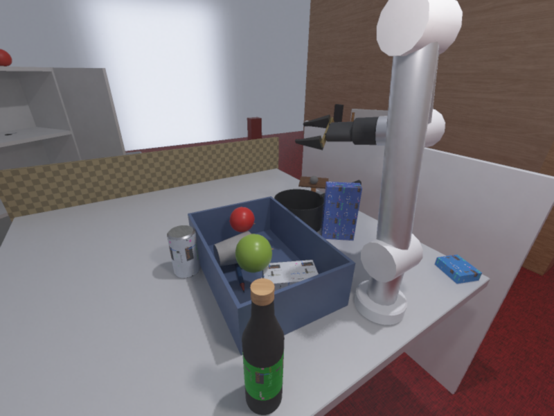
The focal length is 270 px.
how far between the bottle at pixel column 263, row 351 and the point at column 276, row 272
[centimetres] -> 24.5
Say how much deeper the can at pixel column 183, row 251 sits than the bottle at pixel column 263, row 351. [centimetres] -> 29.5
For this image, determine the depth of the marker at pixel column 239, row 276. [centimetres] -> 67.2
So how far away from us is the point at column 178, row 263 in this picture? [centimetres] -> 66.2
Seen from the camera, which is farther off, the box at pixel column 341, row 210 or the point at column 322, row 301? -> box at pixel column 341, row 210
